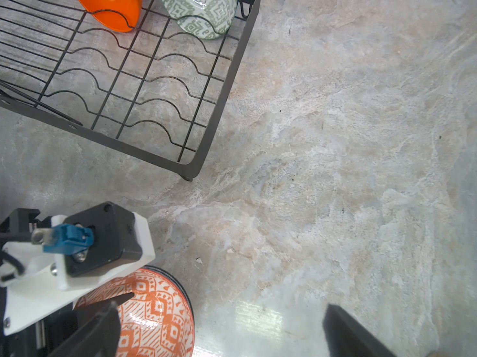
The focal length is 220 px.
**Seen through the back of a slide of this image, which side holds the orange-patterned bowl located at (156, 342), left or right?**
right

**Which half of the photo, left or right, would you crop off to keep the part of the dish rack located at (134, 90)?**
right

